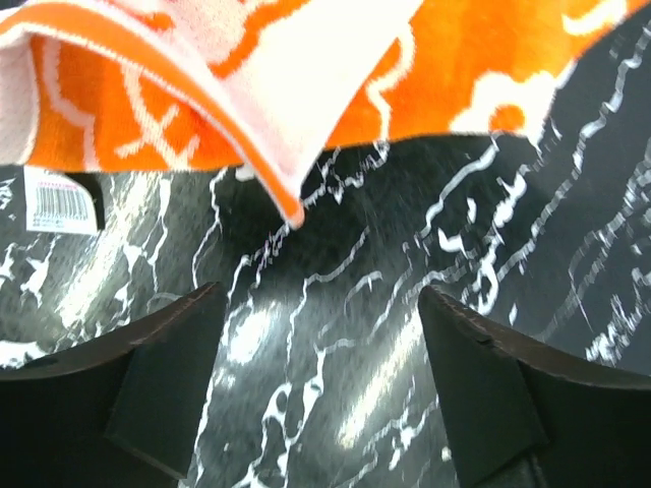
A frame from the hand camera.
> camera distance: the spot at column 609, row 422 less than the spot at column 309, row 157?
yep
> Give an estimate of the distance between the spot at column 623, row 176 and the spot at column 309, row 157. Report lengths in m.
0.185
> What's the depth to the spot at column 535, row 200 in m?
0.218
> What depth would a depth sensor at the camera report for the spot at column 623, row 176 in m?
0.226
